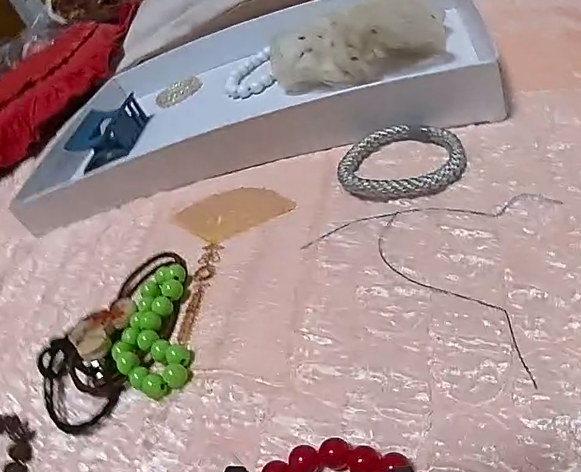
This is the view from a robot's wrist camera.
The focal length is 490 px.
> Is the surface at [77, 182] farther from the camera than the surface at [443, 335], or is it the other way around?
The surface at [77, 182].
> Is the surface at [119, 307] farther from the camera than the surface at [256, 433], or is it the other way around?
The surface at [119, 307].
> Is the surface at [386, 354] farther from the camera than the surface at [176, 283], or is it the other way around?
The surface at [176, 283].
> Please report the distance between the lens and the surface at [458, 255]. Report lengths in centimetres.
Approx. 17.7 centimeters.
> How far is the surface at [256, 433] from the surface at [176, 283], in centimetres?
Approx. 8.6 centimeters.
